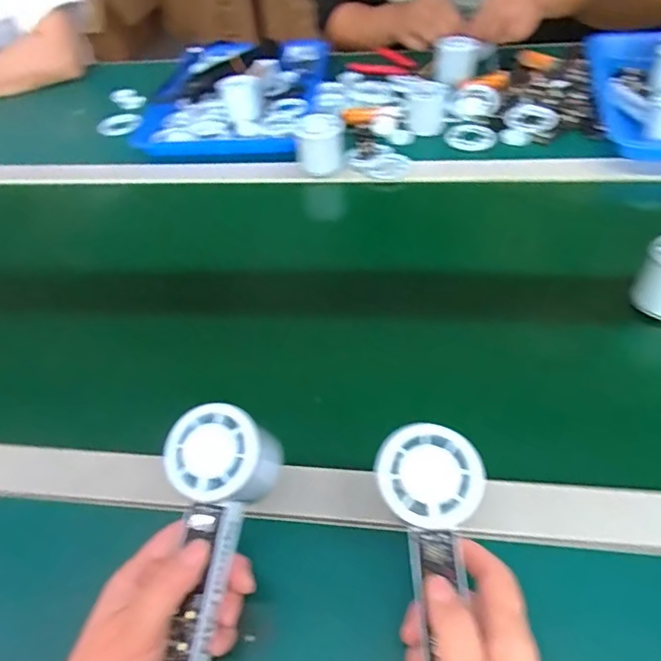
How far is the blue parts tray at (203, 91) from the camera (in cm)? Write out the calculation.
Endpoints: (129, 141), (328, 48)
Actual size ~ 34.7 cm
Apparent size = sqrt((328 - 129)**2 + (141 - 48)**2) = 220 px
Focal length ~ 540 px
Distance from the camera = focal length * actual size / apparent size = 540 * 34.7 / 220 = 85.2 cm
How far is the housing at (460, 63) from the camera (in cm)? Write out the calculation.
Endpoints: (432, 60), (479, 60)
Actual size ~ 6.9 cm
Apparent size = 479 - 432 = 47 px
Distance from the camera = focal length * actual size / apparent size = 540 * 6.9 / 47 = 79.3 cm
